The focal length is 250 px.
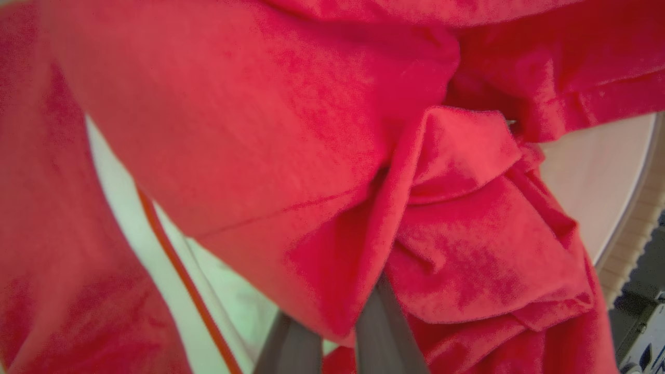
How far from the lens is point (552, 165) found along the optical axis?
0.123 m
